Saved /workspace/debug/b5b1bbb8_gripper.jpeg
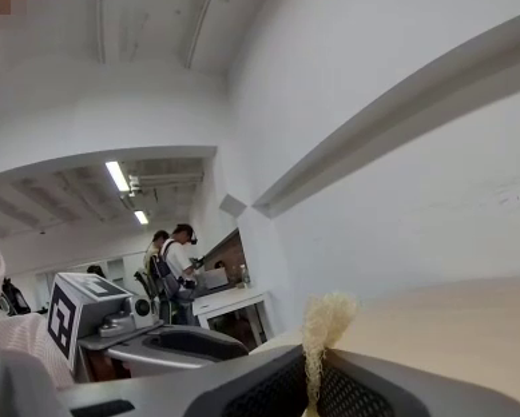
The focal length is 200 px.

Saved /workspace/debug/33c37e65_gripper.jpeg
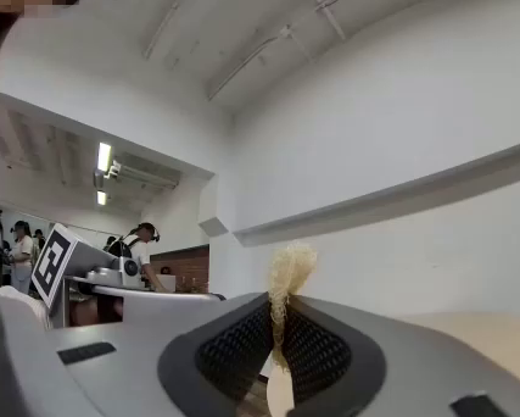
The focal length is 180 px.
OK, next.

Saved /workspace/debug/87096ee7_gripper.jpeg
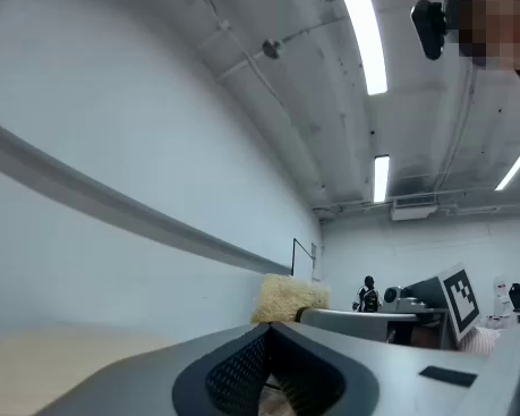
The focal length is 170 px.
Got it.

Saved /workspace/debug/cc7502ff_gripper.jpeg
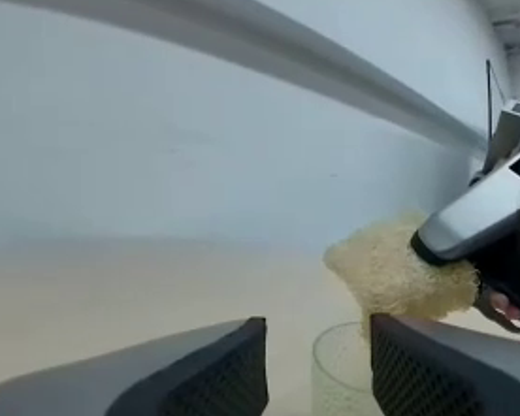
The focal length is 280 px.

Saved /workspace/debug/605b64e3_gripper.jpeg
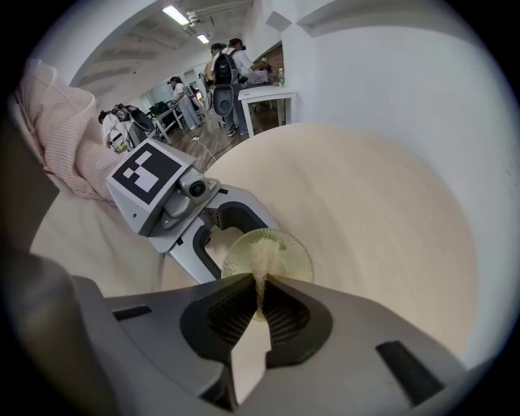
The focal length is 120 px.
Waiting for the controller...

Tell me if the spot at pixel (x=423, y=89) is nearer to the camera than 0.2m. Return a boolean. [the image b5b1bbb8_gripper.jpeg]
false
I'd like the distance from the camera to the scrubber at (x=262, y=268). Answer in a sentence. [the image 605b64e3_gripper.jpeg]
I'd estimate 0.11m.
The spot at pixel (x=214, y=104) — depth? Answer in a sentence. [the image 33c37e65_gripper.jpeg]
The camera is 2.10m from the spot at pixel (x=214, y=104).
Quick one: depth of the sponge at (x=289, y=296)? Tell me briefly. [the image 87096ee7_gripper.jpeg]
0.15m, roughly.
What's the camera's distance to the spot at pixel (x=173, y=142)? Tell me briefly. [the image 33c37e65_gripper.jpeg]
Depth: 1.66m.
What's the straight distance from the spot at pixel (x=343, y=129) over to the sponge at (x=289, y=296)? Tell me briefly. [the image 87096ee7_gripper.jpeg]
Around 2.56m, point to point.
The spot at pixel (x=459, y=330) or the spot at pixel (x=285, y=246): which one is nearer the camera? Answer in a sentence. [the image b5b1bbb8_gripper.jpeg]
The spot at pixel (x=459, y=330) is closer.
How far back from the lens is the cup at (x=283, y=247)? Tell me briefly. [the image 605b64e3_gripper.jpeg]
Maybe 0.12m.
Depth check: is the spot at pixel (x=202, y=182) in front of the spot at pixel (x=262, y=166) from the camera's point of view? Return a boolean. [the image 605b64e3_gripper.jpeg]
true
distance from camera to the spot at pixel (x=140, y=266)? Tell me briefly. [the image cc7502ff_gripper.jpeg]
0.57m or so.
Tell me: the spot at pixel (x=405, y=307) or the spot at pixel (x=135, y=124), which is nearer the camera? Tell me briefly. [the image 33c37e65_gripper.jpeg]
Looks like the spot at pixel (x=405, y=307).
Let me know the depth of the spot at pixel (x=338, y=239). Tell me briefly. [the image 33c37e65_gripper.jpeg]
1.12m from the camera.
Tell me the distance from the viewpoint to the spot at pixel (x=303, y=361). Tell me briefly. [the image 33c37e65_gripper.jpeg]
0.08m from the camera.
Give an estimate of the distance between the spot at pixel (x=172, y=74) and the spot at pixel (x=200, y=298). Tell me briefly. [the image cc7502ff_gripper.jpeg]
Close to 0.62m.
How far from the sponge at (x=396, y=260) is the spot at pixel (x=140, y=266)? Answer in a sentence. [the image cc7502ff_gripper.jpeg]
It comes to 0.54m.
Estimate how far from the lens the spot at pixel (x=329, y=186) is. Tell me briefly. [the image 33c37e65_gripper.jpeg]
1.10m or so.
